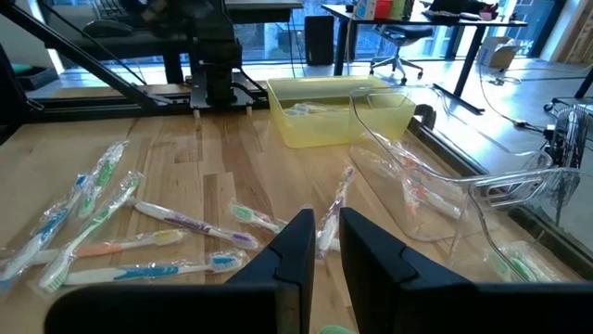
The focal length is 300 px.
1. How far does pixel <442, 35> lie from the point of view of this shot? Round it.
3.71 metres
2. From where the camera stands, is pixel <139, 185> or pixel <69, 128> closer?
Pixel <139, 185>
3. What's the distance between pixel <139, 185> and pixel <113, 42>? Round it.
0.61 metres
